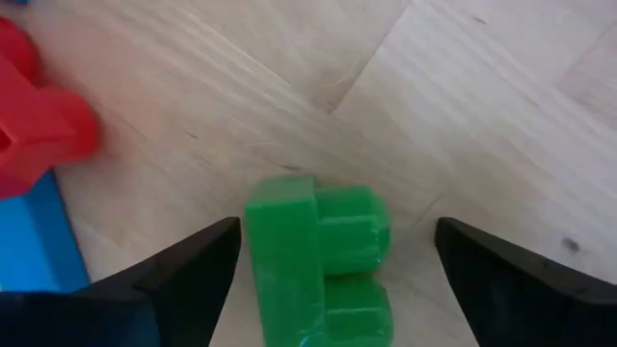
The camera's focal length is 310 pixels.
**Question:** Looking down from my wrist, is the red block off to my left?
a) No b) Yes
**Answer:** b) Yes

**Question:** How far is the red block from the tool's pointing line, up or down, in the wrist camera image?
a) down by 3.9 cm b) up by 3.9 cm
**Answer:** b) up by 3.9 cm

